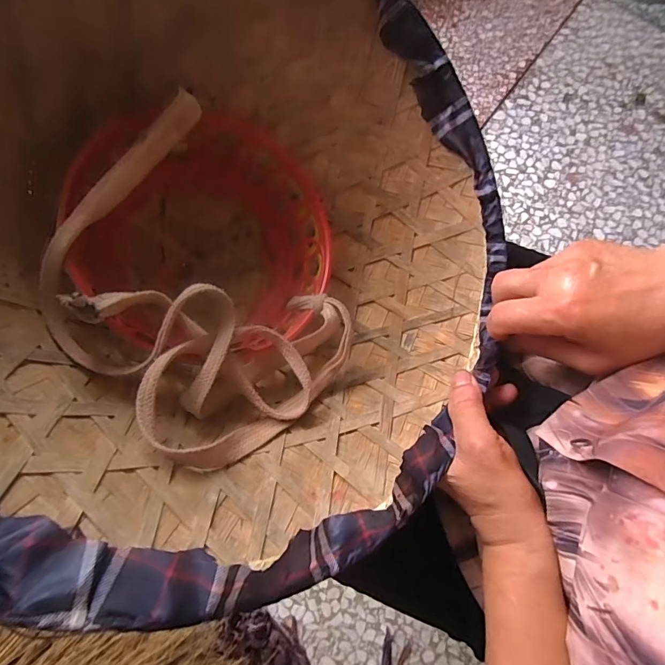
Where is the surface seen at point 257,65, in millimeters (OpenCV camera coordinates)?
(-58, -205, 320)

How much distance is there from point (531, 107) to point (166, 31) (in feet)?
2.748

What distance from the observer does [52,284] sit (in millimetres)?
243

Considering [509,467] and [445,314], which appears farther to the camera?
[445,314]

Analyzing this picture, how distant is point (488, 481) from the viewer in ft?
0.863

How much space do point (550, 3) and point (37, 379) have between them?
4.006ft

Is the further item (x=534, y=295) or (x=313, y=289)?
(x=313, y=289)

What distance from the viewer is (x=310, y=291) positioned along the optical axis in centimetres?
34.0

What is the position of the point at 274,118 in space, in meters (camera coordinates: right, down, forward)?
(-0.047, -0.173, 0.339)

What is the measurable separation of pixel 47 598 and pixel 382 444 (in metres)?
0.197

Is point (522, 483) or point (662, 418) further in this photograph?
point (522, 483)

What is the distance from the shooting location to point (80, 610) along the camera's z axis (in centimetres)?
17.5

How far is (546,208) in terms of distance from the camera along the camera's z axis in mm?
830

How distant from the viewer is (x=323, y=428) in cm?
29.8

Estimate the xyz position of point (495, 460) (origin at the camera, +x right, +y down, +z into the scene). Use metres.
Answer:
(0.103, 0.080, 0.263)

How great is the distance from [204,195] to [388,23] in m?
0.193

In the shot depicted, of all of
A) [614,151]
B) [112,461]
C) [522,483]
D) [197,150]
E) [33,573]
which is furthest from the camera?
[614,151]

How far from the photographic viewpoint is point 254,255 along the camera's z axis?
384 millimetres

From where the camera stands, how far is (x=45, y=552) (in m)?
0.182

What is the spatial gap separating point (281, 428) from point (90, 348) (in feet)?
0.450

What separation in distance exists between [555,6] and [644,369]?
1047 millimetres

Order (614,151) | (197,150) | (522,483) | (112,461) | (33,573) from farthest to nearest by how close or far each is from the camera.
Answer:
(614,151), (197,150), (522,483), (112,461), (33,573)

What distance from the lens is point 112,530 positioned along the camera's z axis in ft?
0.689
